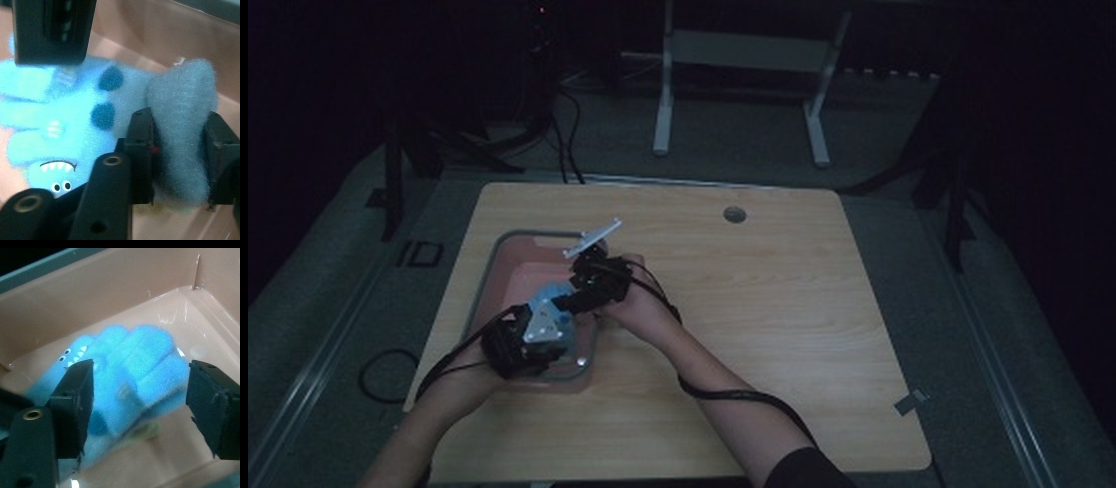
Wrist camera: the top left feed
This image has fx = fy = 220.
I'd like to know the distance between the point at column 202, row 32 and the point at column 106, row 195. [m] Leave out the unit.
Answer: 0.096
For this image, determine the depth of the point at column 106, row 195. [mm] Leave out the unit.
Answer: 56
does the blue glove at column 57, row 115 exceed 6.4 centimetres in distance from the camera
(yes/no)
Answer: Yes
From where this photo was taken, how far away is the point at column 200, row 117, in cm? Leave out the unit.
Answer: 8.4
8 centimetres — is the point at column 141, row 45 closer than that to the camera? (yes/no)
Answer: No
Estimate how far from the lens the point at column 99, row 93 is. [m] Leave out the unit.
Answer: 0.105
